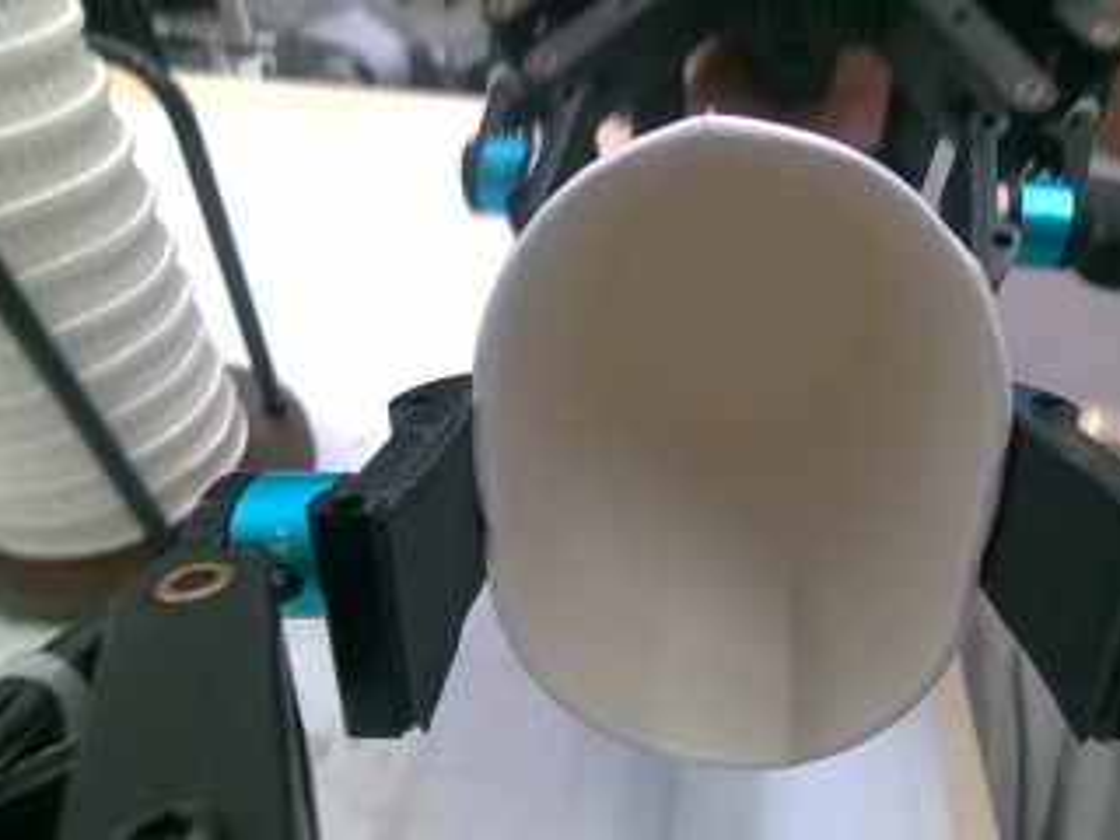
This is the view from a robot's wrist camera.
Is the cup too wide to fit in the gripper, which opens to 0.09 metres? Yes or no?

no

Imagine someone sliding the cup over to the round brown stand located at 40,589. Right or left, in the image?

left

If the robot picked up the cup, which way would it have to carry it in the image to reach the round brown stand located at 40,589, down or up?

down

